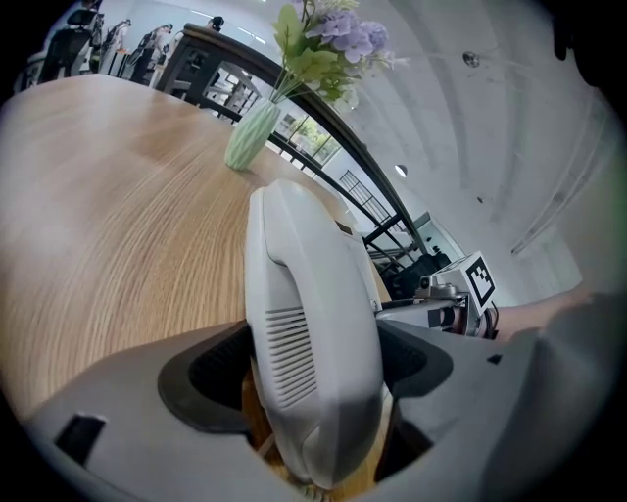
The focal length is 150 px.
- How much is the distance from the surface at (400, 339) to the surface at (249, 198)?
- roughly 23.7 cm
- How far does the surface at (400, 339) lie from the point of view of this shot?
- roughly 6.8 cm
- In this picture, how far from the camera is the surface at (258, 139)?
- roughly 19.4 cm
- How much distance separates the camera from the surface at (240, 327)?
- roughly 8.6 cm
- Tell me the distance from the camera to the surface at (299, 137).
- roughly 467.9 cm
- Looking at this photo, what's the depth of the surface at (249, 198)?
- roughly 20.5 cm
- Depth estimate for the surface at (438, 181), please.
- roughly 402.4 cm
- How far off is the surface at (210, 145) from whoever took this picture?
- roughly 21.7 cm
